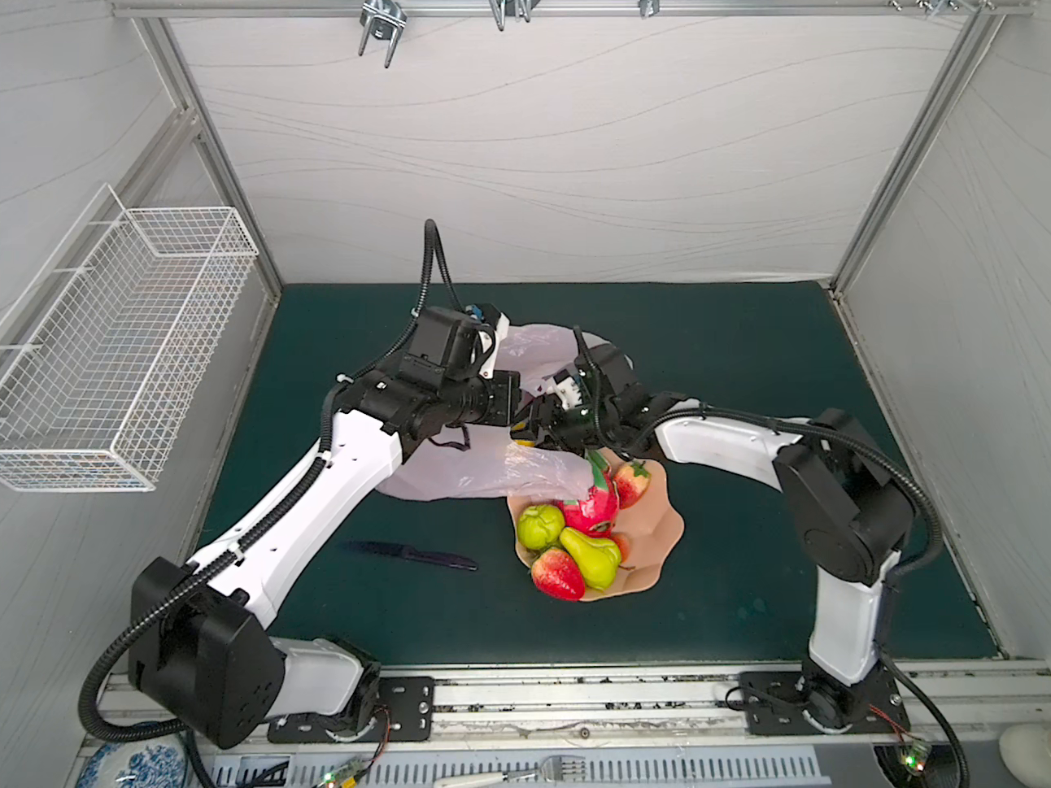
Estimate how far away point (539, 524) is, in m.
0.81
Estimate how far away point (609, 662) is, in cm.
79.6
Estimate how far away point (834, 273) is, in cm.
128.4
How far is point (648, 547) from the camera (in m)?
0.85
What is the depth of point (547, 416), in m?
0.81
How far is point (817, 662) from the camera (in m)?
0.66
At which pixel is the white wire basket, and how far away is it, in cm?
(92, 380), 69.9 cm
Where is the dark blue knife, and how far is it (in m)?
(455, 561), 0.872 m
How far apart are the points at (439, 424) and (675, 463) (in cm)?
27.7
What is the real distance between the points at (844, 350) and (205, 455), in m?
1.20
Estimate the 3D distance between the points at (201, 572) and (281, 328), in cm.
85.0
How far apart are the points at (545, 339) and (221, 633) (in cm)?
67.8
